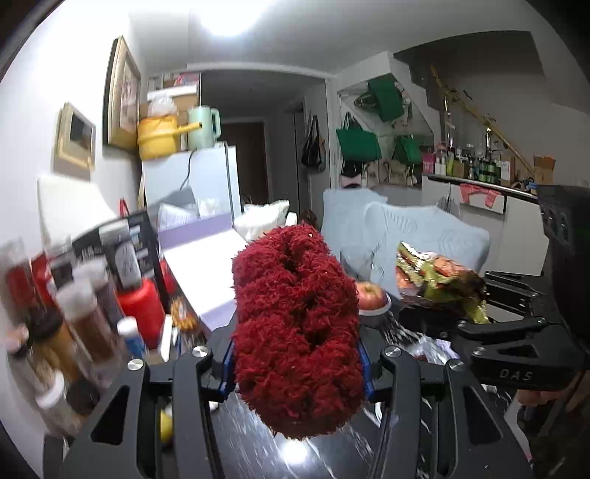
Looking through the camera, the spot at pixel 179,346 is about 31.8 cm away.
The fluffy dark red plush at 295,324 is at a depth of 8.0 cm.
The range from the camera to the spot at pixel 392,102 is 189.0 cm.
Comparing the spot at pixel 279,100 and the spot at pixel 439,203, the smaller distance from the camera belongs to the spot at pixel 439,203.
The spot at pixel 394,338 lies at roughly 39.6 cm from the camera.
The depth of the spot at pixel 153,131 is 81.3 cm.
